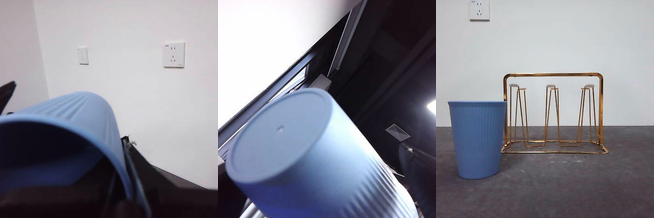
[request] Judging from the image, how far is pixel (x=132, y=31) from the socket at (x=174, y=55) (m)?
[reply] 0.212 m.
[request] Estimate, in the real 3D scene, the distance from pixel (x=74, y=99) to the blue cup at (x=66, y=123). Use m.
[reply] 0.096 m.
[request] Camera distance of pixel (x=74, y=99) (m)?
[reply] 0.183 m.
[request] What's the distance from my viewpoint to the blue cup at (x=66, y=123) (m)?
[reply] 0.089 m.
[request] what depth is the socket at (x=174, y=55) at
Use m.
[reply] 0.749 m.
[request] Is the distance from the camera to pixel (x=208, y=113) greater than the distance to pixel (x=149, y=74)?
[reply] Nope.
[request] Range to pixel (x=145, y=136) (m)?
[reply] 0.941 m.
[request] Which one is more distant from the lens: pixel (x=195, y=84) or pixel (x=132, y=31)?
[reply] Pixel (x=132, y=31).
